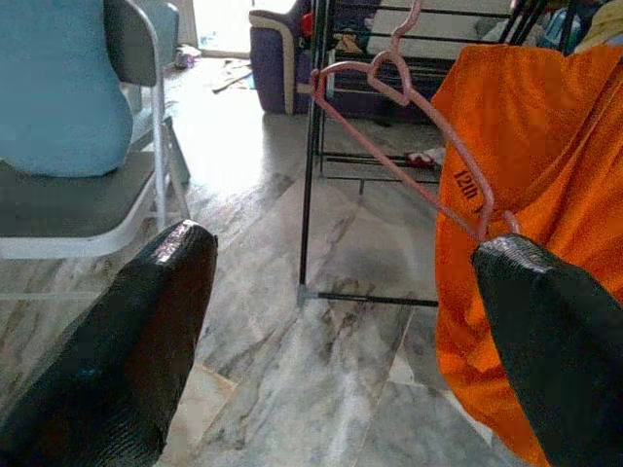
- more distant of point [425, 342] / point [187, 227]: point [425, 342]
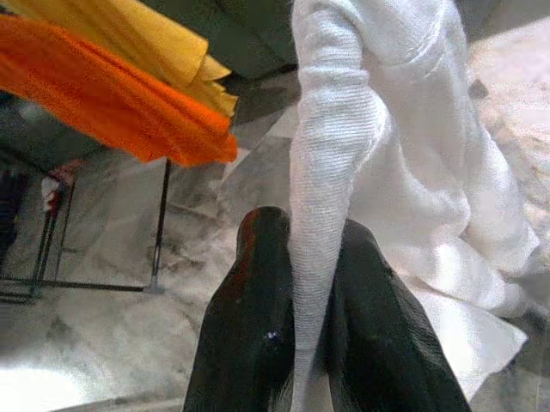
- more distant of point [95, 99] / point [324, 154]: point [95, 99]
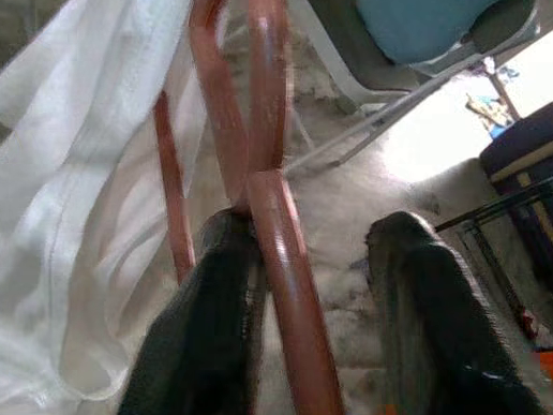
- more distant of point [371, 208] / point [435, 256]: point [371, 208]
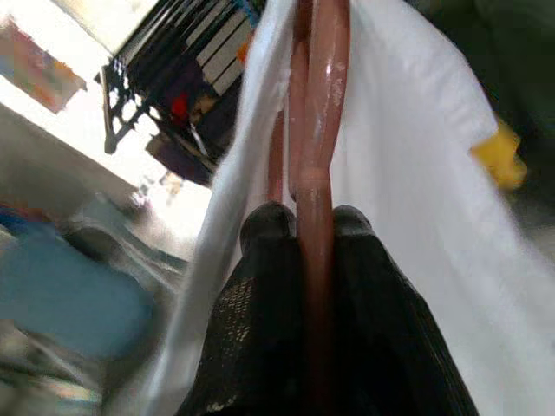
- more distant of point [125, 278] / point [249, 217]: point [125, 278]
